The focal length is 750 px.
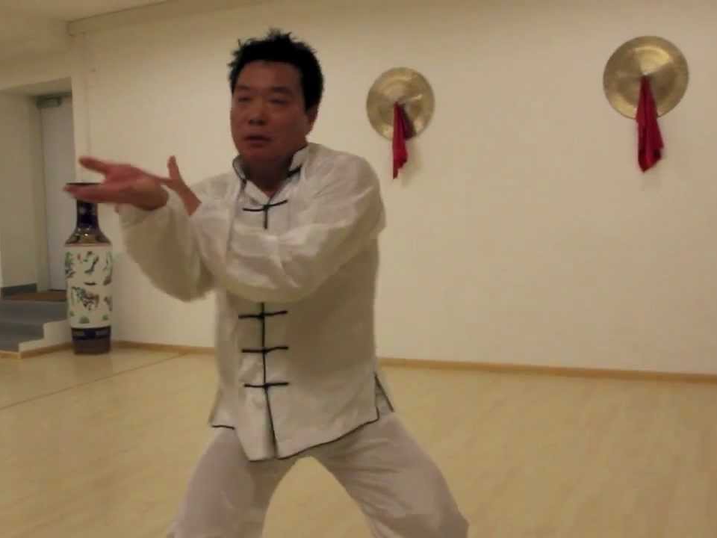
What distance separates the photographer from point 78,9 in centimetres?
571

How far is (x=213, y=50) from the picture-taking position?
5609mm

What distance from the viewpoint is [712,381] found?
4451mm

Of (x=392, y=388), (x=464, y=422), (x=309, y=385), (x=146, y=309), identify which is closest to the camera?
(x=309, y=385)

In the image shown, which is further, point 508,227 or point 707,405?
point 508,227

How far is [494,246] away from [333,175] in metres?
3.52

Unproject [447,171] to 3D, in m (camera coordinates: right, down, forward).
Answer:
(0.59, -0.64, 4.95)

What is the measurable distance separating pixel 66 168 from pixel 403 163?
372 cm

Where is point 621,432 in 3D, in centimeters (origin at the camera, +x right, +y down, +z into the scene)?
(122, 76, 352)

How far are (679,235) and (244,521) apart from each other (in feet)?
12.1

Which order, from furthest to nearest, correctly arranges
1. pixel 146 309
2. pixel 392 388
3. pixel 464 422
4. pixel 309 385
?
pixel 146 309 → pixel 392 388 → pixel 464 422 → pixel 309 385

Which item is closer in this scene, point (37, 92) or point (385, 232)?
point (385, 232)

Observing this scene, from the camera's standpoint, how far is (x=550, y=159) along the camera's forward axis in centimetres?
470

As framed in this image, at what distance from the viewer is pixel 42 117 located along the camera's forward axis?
23.3ft

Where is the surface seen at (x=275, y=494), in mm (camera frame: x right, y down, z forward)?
(-314, 848, 2796)

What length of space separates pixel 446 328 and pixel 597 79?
5.94 feet

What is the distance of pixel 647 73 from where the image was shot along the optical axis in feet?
14.5

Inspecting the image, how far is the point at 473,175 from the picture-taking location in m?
4.89

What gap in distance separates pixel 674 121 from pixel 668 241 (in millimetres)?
700

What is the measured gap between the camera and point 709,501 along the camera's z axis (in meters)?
2.70

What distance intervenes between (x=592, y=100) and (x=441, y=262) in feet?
4.49

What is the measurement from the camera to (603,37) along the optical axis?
452cm
